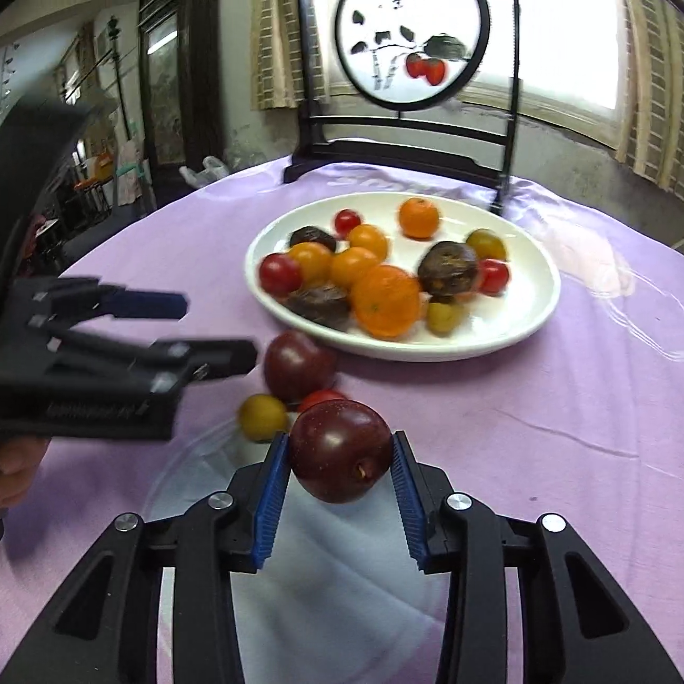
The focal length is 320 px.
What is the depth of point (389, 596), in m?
0.114
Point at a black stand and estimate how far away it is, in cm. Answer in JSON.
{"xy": [314, 150], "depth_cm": 50.0}
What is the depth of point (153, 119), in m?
1.179
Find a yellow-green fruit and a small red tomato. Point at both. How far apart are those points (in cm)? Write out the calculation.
Yellow-green fruit: pixel (261, 414), depth ≈ 16.3 cm
Small red tomato: pixel (279, 274), depth ≈ 20.7 cm
Difference across the image ≈ 8.4 cm
Depth difference = 20.7 - 16.3 = 4.4 cm
Total distance = sqrt(difference across the image^2 + depth difference^2) = sqrt(8.4^2 + 4.4^2) = 9.5 cm
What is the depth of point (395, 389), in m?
0.191
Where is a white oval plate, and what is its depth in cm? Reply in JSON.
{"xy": [501, 321], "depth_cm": 21.5}
